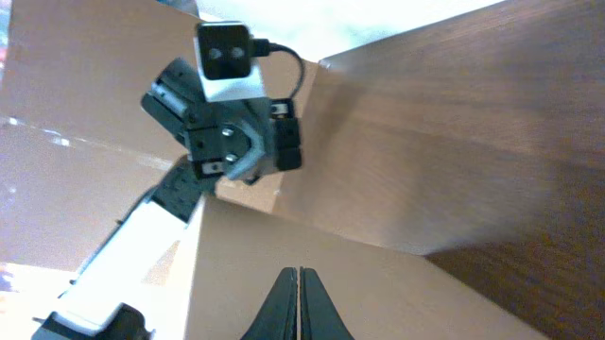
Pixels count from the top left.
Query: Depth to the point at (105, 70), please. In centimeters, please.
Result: 75.8 cm, roughly.
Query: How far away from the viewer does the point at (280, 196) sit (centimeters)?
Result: It's about 90.6 cm away.
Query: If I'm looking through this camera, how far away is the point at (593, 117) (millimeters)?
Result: Its depth is about 212 mm.
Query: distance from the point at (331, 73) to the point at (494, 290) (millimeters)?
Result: roughly 635 mm
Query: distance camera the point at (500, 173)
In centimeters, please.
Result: Roughly 26.5 cm from the viewpoint.
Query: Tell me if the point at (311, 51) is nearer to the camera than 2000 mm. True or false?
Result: True
